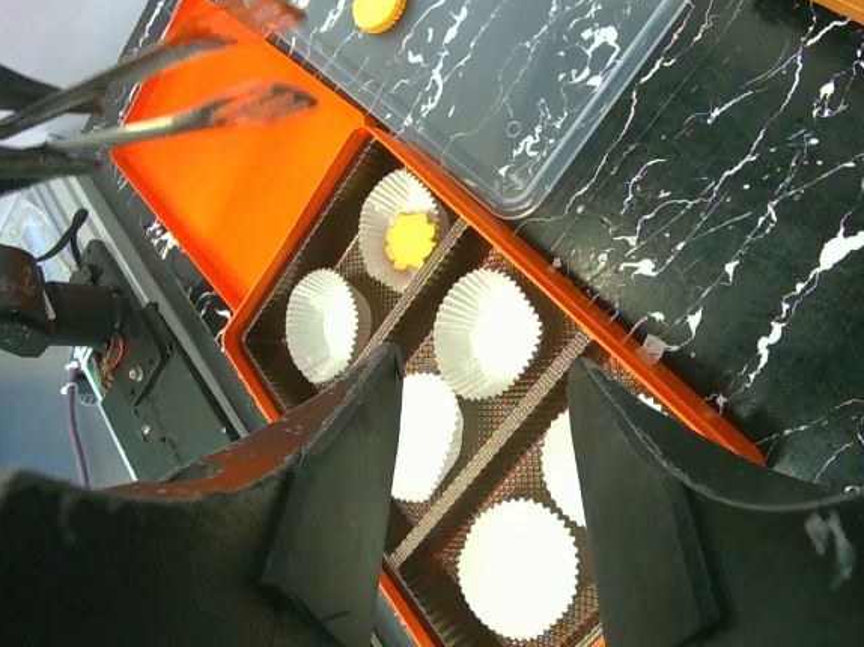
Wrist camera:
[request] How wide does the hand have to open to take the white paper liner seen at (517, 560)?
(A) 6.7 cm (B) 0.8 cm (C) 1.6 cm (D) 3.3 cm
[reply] (A) 6.7 cm
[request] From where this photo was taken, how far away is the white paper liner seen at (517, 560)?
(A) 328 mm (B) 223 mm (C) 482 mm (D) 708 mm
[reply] (A) 328 mm
